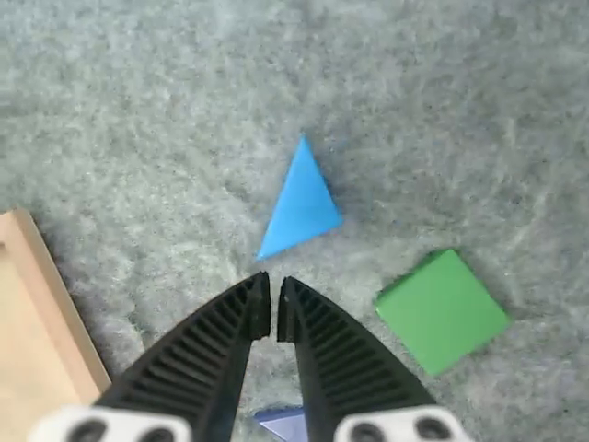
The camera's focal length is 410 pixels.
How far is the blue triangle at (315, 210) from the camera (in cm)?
15.1
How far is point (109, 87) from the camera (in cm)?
16.4
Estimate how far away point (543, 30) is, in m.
0.145
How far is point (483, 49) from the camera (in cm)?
14.8
